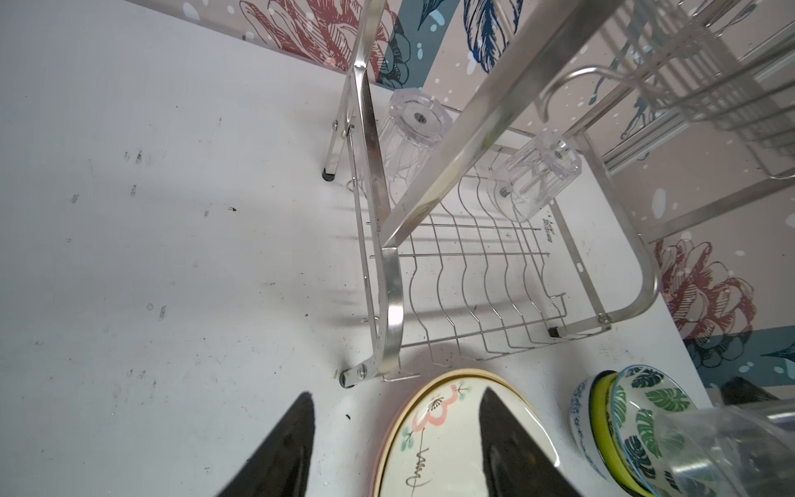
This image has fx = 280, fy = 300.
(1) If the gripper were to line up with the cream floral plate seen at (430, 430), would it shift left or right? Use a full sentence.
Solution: The side of the gripper that the cream floral plate seen at (430, 430) is on is the right.
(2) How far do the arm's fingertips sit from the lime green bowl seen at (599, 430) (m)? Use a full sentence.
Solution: Measured at the fingertips, my distance to the lime green bowl seen at (599, 430) is 0.328 m.
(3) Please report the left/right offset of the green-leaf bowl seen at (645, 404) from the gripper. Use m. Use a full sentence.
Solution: Centering the tool tip on the green-leaf bowl seen at (645, 404) calls for a sideways translation of 0.305 m to the right.
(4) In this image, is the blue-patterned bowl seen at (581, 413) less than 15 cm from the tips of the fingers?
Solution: No.
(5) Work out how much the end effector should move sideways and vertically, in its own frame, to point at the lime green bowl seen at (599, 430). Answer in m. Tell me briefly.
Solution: Move 0.219 m to the right and 0.213 m down.
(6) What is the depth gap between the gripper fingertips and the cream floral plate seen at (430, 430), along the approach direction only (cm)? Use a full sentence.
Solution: Along the tool axis, the cream floral plate seen at (430, 430) sits beyond the tool tip by 9.7 cm.
